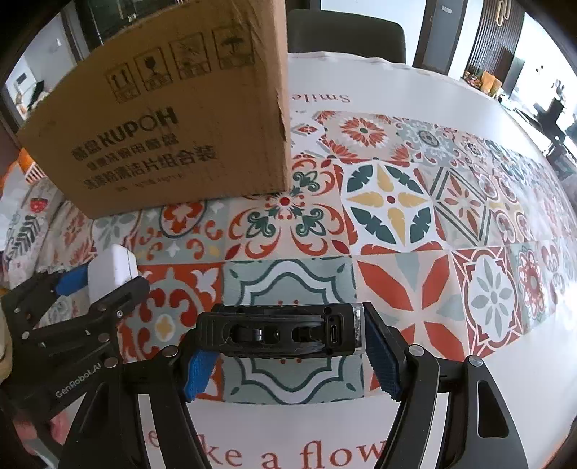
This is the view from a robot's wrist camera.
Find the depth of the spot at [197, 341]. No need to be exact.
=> 3in.
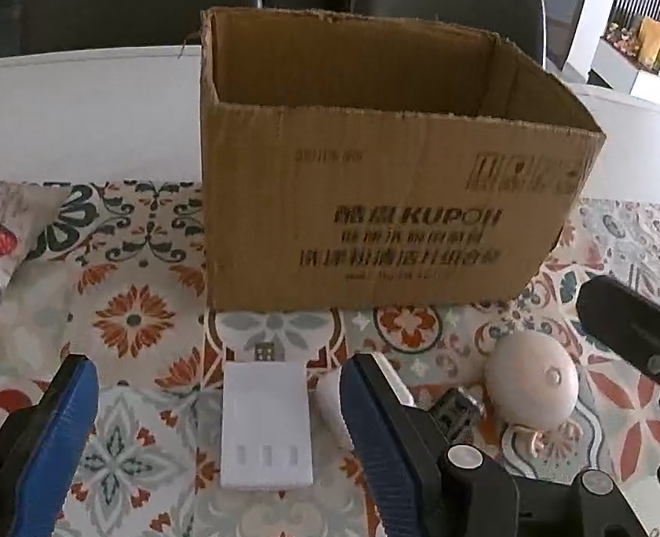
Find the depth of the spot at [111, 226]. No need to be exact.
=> 13in.
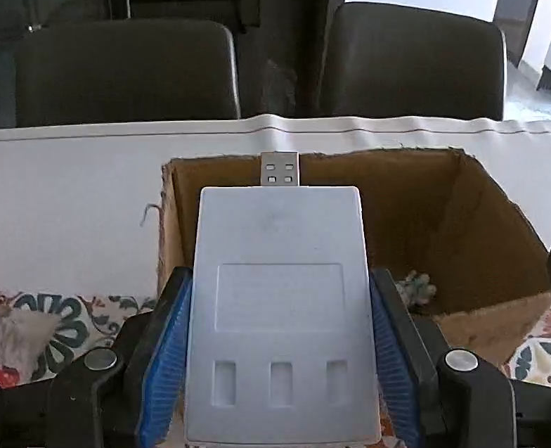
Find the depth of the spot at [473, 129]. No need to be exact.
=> 24in.
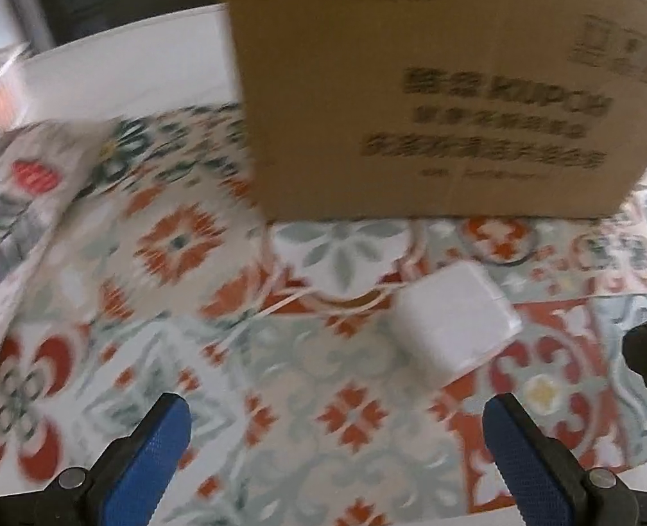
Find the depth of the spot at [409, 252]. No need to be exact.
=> 8in.
